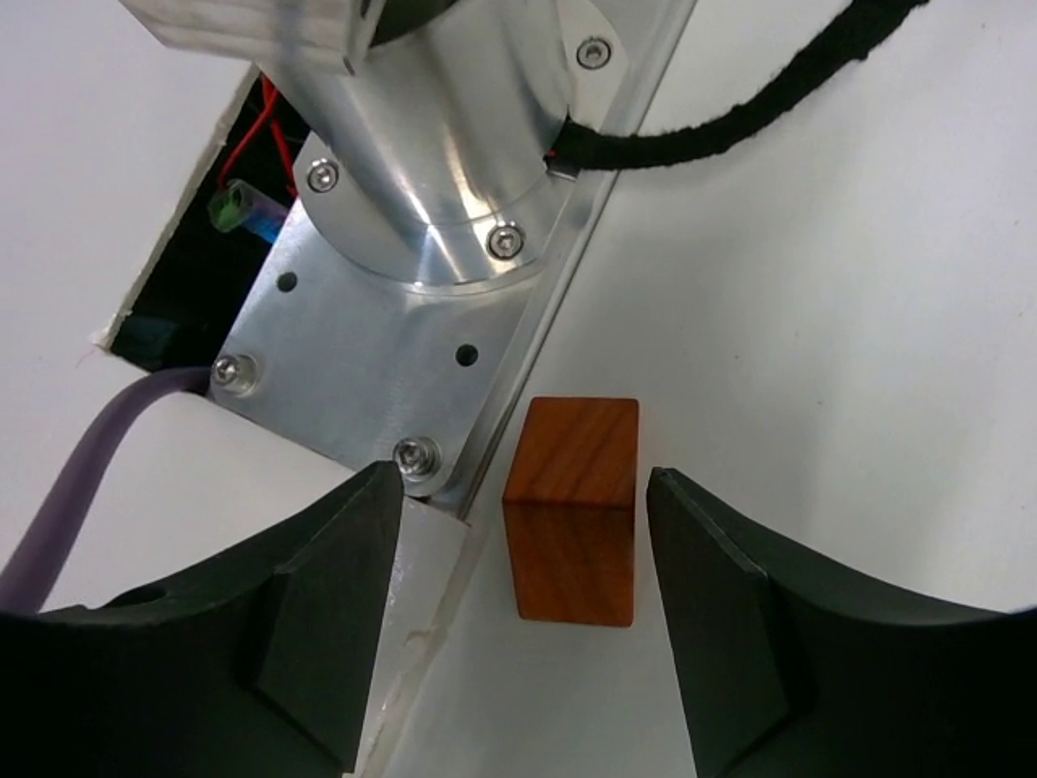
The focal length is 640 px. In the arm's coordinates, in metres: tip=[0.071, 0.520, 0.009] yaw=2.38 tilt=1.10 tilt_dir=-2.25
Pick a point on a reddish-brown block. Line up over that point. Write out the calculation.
Reddish-brown block: pixel (571, 493)
Spot straight below the gripper: (518, 489)
Gap right in the image: about 0.013 m
Gap up in the image: about -0.002 m
Image right, in the arm's axes = (cos(yaw), sin(yaw)) = (cos(2.38), sin(2.38)) = (-0.724, 0.690)
Image up, in the arm's axes = (-sin(yaw), cos(yaw)) = (-0.690, -0.724)
Move = gap right * image right + gap up * image up = 0.013 * (-0.724, 0.690) + (-0.002) * (-0.690, -0.724) = (-0.008, 0.010) m
New position = tip + move = (0.071, 0.520) + (-0.008, 0.010) = (0.063, 0.530) m
Length of the move = sqrt((-0.008)^2 + 0.010^2) = 0.013 m
Lined up already (within 0.02 m)? 0.013 < 0.02, so yes
